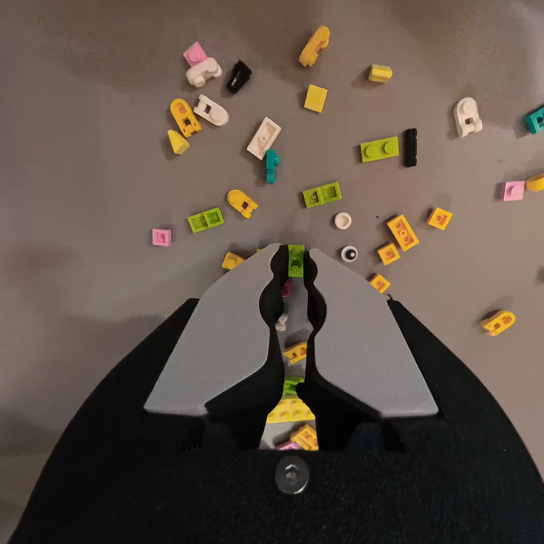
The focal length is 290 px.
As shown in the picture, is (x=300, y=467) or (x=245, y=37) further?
(x=245, y=37)

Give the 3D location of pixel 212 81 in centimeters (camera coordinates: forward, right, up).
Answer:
(12.9, -2.5, 8.3)

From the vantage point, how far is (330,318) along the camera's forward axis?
0.281 ft

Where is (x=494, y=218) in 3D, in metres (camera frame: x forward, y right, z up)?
(0.128, 0.105, 0.025)

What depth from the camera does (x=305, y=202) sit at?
137mm

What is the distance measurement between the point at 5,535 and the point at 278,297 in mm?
309

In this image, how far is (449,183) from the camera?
127 millimetres

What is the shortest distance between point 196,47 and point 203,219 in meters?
0.070

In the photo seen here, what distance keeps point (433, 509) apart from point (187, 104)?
0.495 ft

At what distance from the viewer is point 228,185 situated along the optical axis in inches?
5.55

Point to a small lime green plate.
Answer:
(296, 260)

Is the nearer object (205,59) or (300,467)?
(300,467)

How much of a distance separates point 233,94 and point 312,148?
0.134 feet

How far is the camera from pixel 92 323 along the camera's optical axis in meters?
0.173

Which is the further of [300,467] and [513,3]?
[513,3]

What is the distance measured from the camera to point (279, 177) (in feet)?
0.448

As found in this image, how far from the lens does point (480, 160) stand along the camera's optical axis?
0.122m

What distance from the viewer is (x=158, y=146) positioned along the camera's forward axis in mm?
140
